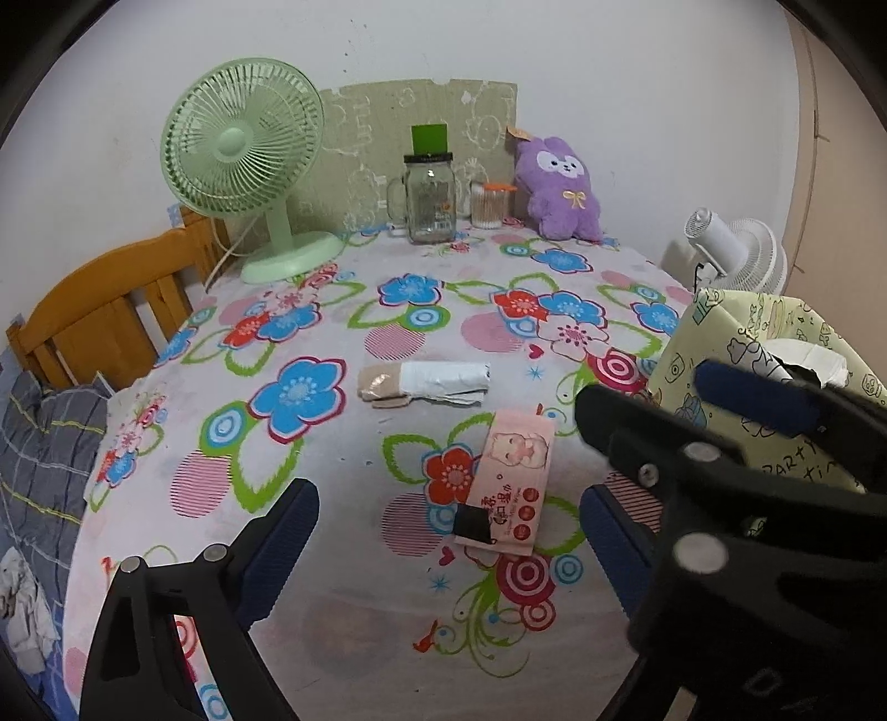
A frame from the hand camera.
1. For a person facing the camera, which one is on their left, the pink tissue pack or the green fan? Answer in JSON.
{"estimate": "the pink tissue pack"}
2. If a laser dot intended for the pink tissue pack fell on the green fan, would the dot be off to the right or left of where it should be? Answer in JSON.
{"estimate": "left"}
3. Which of the green fan or the pink tissue pack would a wiper moving downward from the image's top border reach sooner? Answer in JSON.
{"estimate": "the green fan"}
4. First claim: the green fan is not nearer the camera than the pink tissue pack. Second claim: the pink tissue pack is not nearer the camera than the green fan. Which is mistaken, the first claim or the second claim? Answer in JSON.
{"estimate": "the second claim"}
5. Pulled directly away from the camera, would the purple plush lead the way ahead of the green fan? Answer in JSON.
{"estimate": "yes"}
6. In a NumPy image array indexed as img[row, col] with row 0 at the top, is the row index of the purple plush smaller than that of the pink tissue pack? Answer in JSON.
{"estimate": "yes"}
